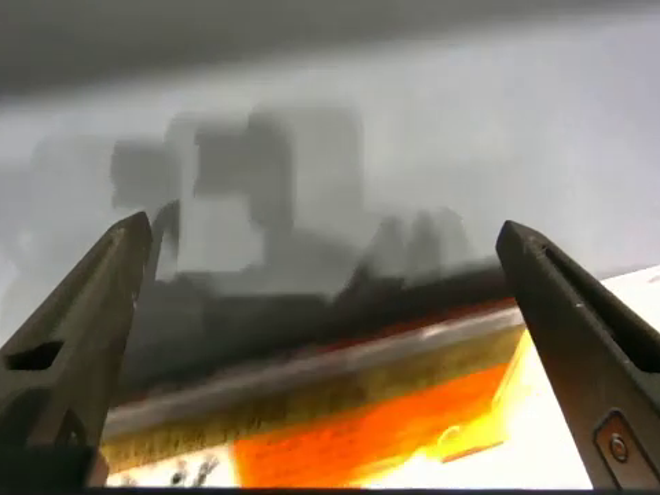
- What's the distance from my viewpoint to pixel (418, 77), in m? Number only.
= 0.187
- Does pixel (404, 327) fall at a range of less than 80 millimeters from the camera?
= no
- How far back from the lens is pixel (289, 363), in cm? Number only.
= 15.5
